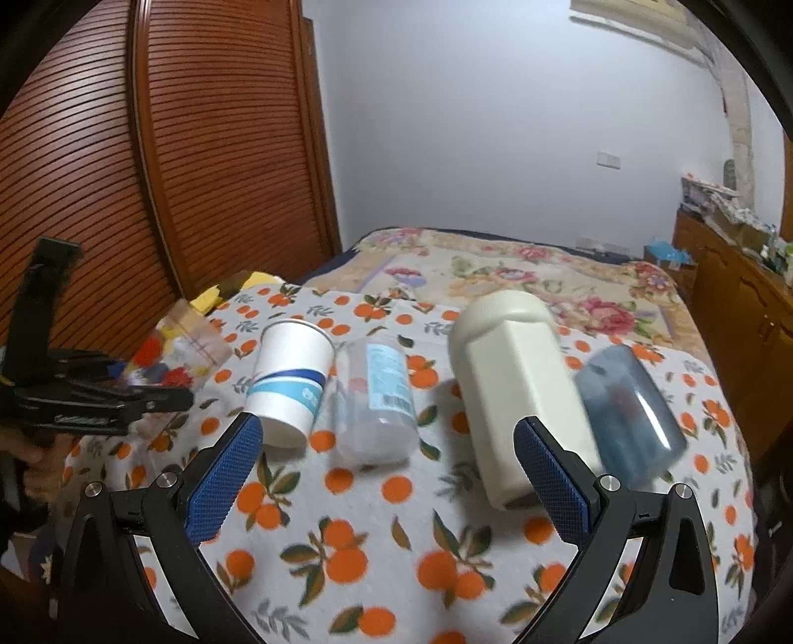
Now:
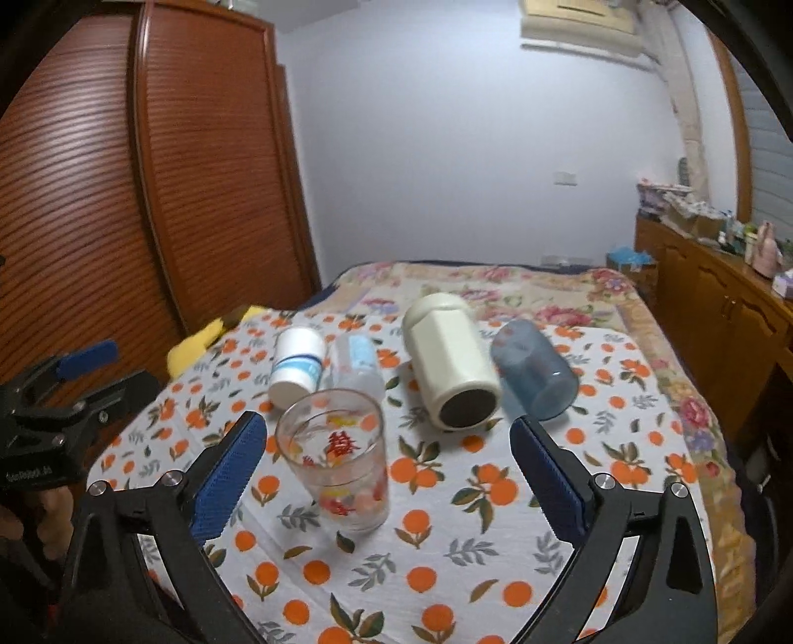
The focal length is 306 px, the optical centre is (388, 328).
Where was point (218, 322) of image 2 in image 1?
[214, 290]
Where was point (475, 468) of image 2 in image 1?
[537, 571]
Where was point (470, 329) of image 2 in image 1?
[558, 356]
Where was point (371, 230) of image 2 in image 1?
[398, 192]
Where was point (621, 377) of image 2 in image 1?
[704, 425]
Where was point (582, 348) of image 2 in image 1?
[664, 378]
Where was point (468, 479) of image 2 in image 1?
[526, 587]
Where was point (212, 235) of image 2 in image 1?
[218, 189]
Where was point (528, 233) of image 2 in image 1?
[564, 212]
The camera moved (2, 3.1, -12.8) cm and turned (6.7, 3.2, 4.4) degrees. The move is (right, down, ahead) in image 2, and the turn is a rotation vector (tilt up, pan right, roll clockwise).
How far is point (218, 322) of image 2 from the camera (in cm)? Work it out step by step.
Match in image 1: (214, 290)
Lens distortion: too large to triangulate
Depth: about 69.8 cm
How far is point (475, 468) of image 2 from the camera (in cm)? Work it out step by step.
Match in image 1: (537, 571)
Lens distortion: too large to triangulate
Depth: about 24.1 cm
